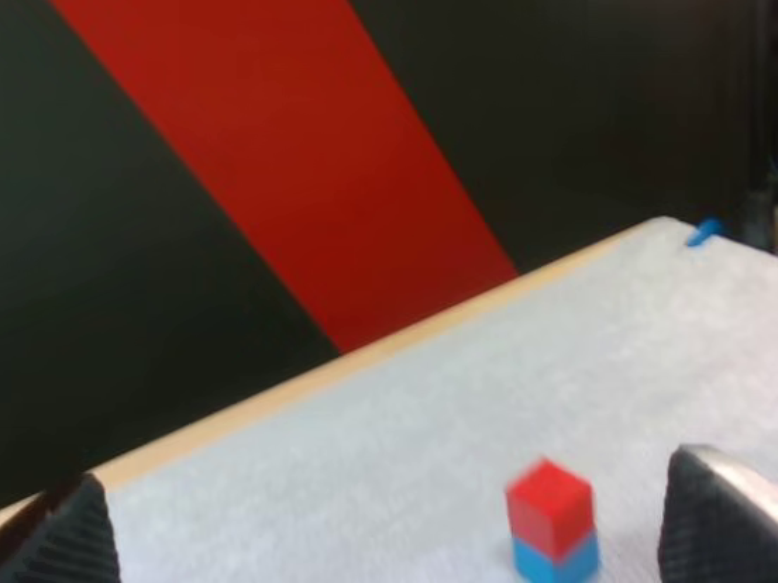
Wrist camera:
Is the width of the red cube @ <550, 502> above 2cm? Format: JSON
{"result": true}
Report the point-to-point distance between the red cube @ <550, 502> and the blue cube @ <578, 561>. Use centimetres. Format: JSON
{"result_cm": 5.4}
